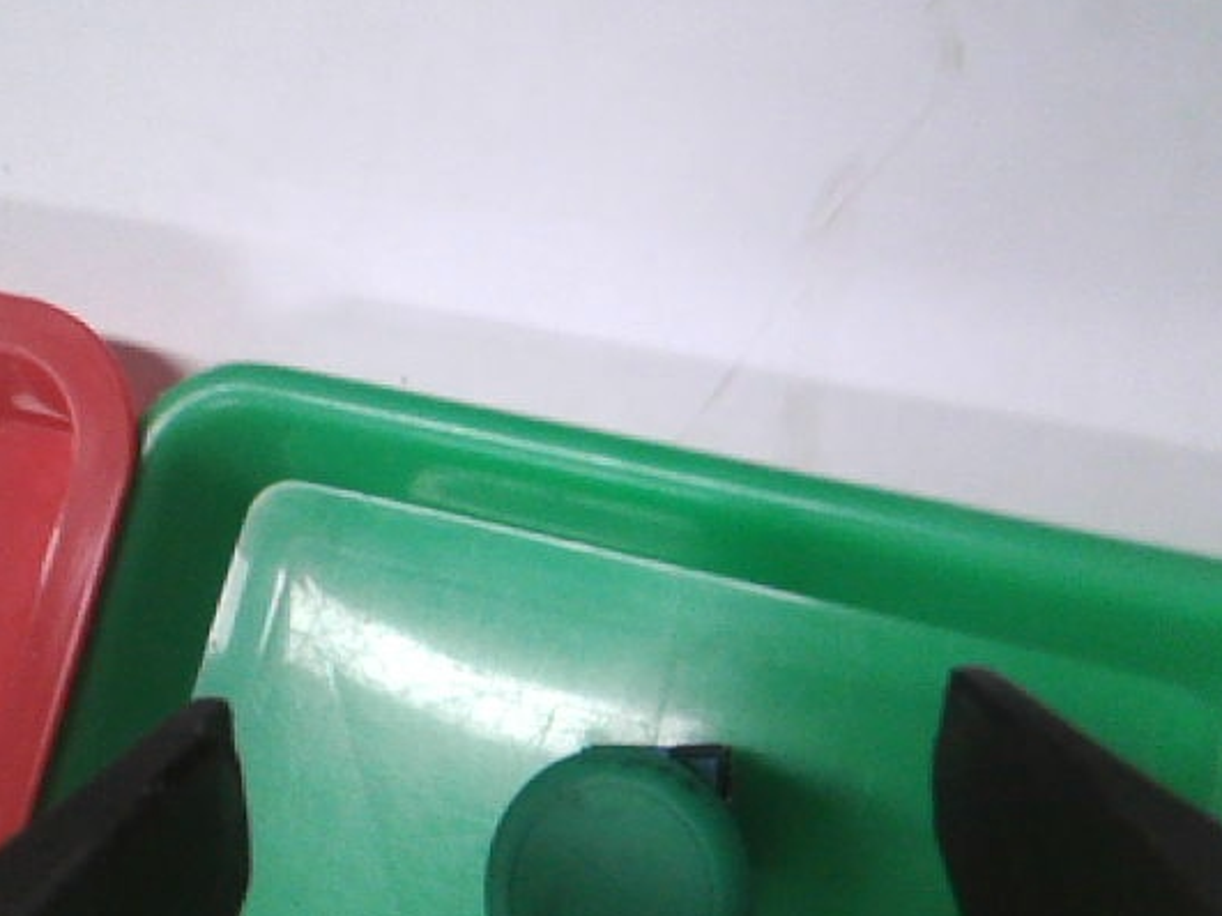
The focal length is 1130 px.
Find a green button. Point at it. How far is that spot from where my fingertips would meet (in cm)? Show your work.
Where the fingertips would meet: pixel (606, 772), depth ≈ 11.7 cm
Green button: pixel (617, 866), depth ≈ 15.9 cm
Forward = object depth - fingertip depth = 15.9 - 11.7 = 4.2 cm
Right of the fingertips ≈ 0.3 cm
Down from the fingertips ≈ 2.5 cm
Total distance = sqrt(forward^2 + right^2 + down^2) = sqrt(4.2^2 + 0.3^2 + 2.5^2) = 4.9 cm
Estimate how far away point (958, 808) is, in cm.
10.9
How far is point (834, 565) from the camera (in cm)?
22.4
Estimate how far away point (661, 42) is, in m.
0.271
